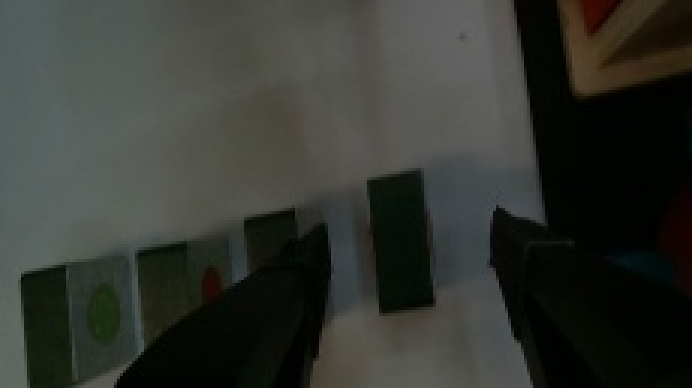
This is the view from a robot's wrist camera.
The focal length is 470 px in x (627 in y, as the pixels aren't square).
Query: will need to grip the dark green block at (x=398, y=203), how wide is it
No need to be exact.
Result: About 2 cm
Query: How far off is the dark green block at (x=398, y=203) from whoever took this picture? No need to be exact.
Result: About 18 cm
